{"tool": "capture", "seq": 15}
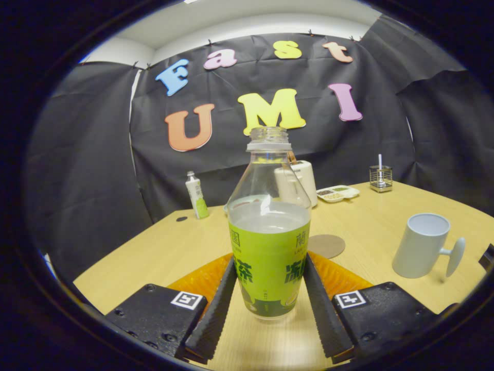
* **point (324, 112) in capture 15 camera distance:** 0.73 m
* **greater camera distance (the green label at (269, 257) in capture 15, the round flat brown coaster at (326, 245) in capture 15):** the round flat brown coaster
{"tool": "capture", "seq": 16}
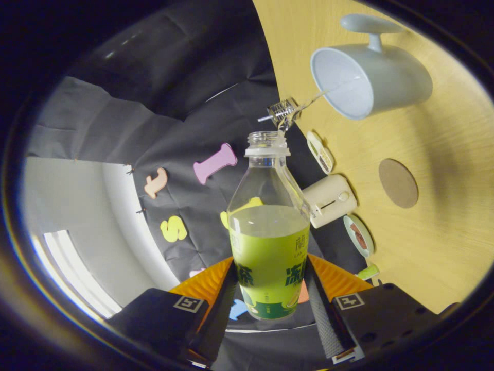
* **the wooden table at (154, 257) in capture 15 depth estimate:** 0.34 m
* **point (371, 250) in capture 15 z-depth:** 0.21 m
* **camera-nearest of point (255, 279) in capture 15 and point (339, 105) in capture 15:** point (255, 279) in capture 15
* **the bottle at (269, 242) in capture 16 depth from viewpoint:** 0.09 m
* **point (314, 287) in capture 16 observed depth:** 0.08 m
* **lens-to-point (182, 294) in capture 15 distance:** 0.07 m
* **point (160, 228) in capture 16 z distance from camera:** 1.13 m
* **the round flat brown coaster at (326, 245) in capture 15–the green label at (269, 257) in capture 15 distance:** 0.24 m
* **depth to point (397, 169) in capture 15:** 0.68 m
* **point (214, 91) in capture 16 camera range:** 0.85 m
